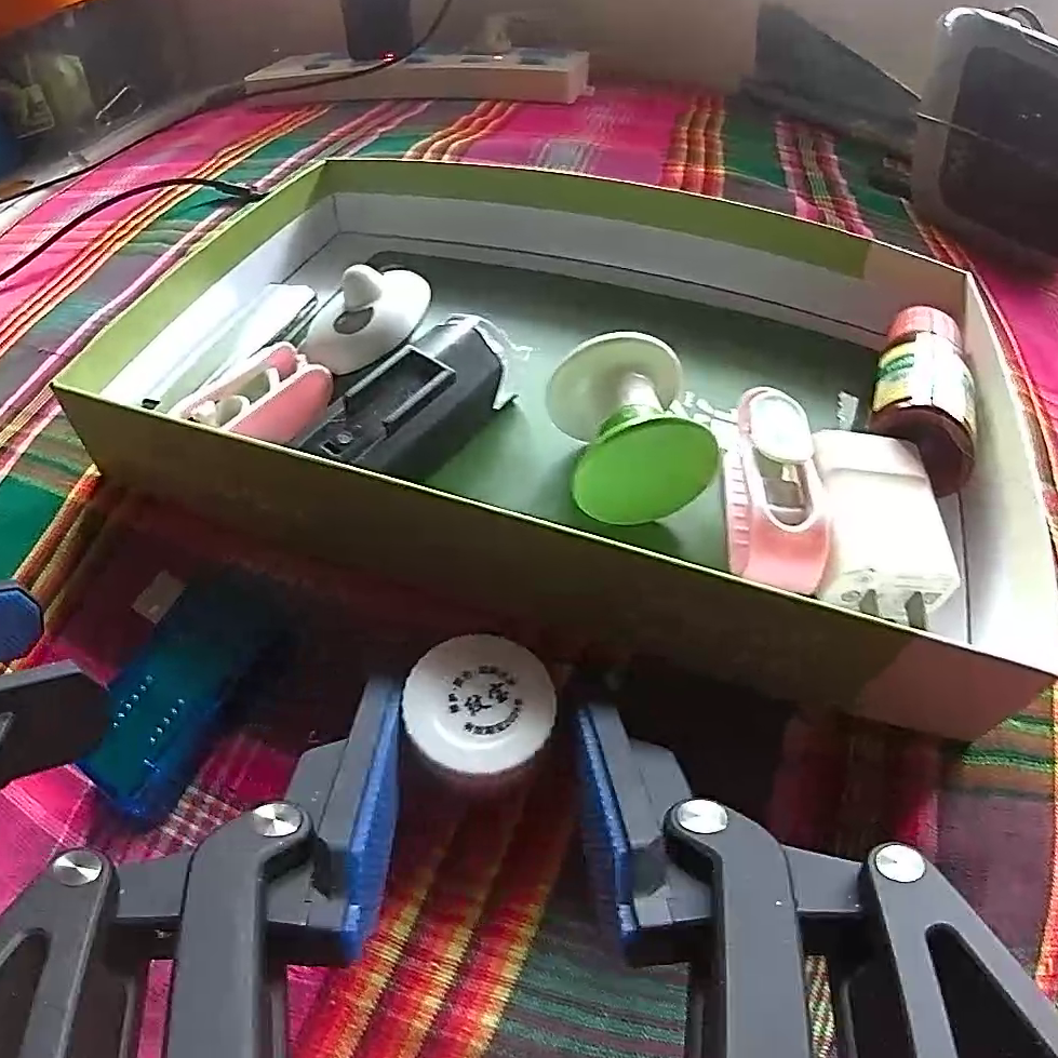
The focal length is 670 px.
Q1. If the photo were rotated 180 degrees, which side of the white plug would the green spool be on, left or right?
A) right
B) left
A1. A) right

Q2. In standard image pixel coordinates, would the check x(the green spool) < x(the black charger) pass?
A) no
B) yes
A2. A) no

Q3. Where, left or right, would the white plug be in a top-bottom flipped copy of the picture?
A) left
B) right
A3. B) right

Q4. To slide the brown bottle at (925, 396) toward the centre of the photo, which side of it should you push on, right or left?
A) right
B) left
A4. A) right

